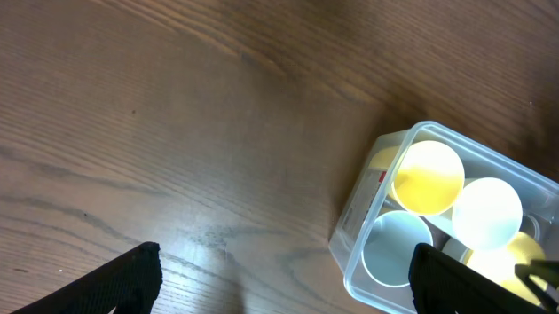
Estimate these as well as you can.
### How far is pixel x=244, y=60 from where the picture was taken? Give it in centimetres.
34.4 centimetres

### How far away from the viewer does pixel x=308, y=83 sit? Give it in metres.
0.355 metres

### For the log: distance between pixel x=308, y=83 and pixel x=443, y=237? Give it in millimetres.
272 millimetres

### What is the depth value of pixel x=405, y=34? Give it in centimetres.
36.8 centimetres

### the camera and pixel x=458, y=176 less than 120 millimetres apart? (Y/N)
N

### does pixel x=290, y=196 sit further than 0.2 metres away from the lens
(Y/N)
Y

